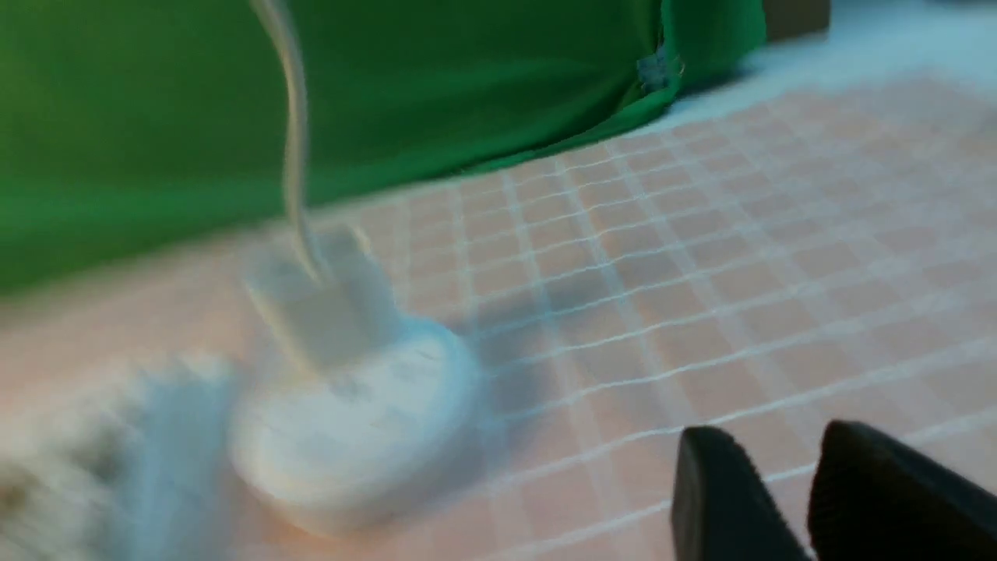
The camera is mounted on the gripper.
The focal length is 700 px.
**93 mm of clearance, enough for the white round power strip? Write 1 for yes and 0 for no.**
0

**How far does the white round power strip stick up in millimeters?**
29

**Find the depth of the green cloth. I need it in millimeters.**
614

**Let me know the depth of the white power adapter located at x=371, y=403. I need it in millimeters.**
369

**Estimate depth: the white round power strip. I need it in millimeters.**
348

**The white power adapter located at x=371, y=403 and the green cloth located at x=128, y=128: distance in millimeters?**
406

